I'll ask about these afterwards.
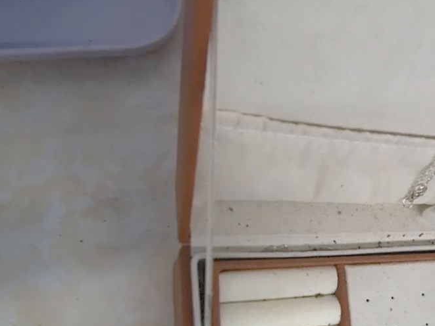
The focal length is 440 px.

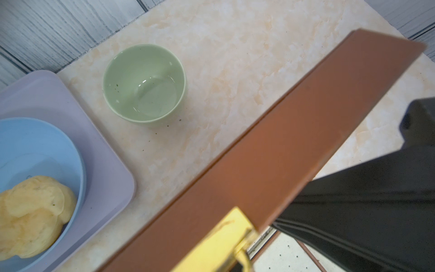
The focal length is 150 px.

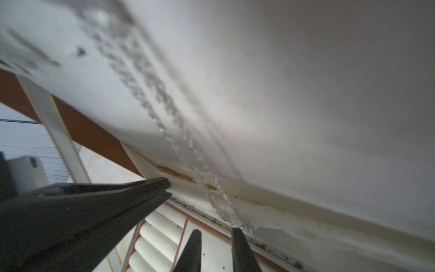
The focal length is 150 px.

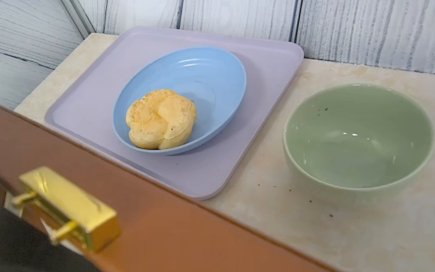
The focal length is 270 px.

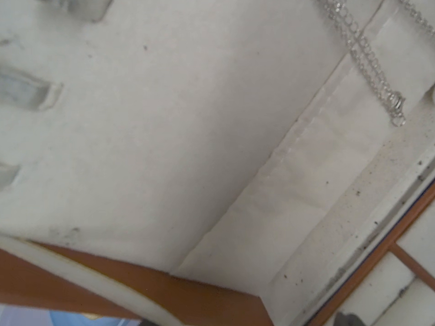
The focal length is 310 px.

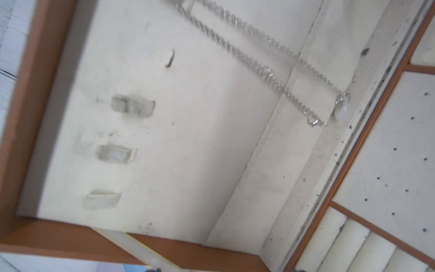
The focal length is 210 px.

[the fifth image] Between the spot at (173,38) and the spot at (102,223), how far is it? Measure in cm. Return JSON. {"answer_cm": 5.5}
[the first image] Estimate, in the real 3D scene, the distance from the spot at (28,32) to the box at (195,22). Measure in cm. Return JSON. {"answer_cm": 15.9}
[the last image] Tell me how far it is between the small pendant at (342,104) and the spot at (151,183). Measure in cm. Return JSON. {"answer_cm": 13.5}
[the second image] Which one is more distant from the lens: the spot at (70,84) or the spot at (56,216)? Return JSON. {"answer": "spot at (70,84)"}
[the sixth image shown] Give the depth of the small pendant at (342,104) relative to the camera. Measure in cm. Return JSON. {"answer_cm": 14.7}
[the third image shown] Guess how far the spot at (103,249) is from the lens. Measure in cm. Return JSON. {"answer_cm": 7.4}
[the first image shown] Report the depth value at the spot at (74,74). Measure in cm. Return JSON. {"answer_cm": 26.4}
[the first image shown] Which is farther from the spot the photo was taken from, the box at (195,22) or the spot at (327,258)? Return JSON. {"answer": "spot at (327,258)"}
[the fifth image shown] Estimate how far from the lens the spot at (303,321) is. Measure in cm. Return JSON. {"answer_cm": 12.9}
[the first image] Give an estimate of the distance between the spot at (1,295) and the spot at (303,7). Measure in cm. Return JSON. {"answer_cm": 18.1}
